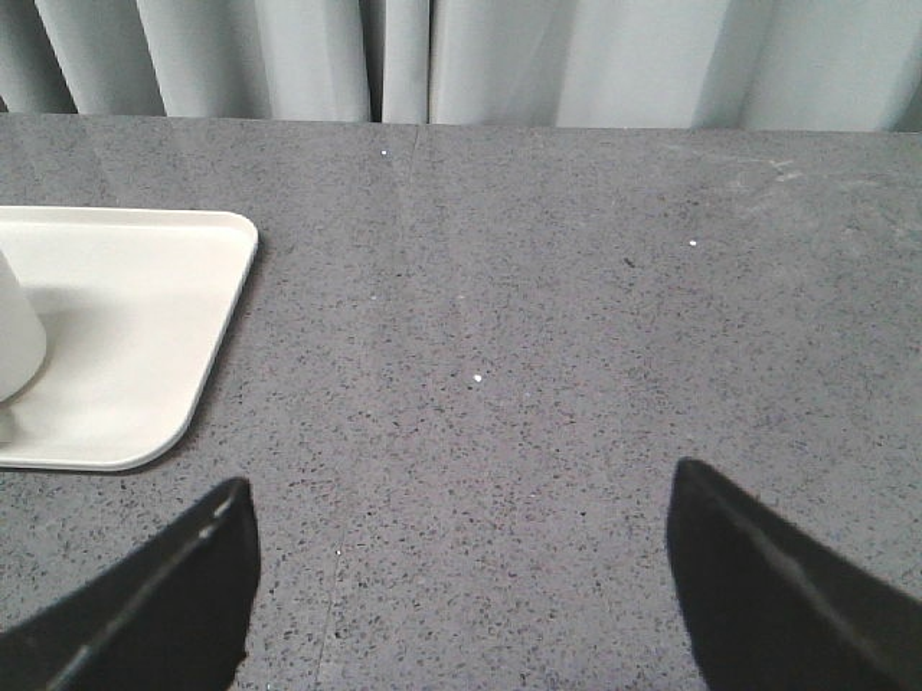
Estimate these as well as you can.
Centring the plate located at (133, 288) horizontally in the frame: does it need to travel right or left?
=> right
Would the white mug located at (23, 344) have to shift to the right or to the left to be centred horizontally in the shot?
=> right
